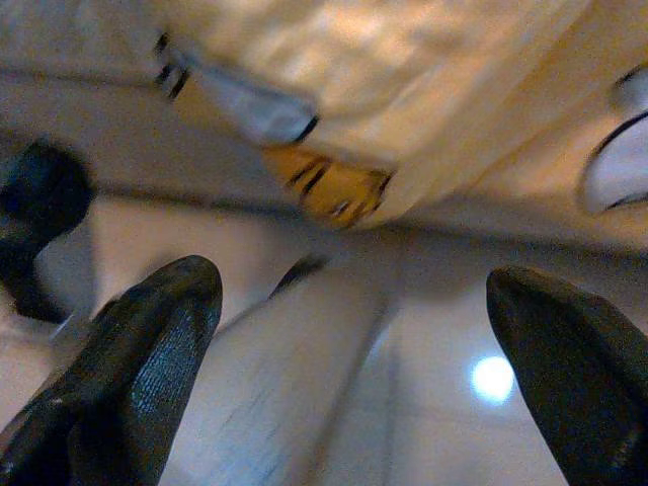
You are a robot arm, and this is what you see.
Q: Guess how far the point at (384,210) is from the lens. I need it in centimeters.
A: ~36.9 cm
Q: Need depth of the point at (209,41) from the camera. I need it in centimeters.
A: ~25.4 cm
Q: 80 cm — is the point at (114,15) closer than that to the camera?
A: yes
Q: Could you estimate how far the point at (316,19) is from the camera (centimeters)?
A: ~24.3 cm
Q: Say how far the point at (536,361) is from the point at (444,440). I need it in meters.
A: ~0.546 m
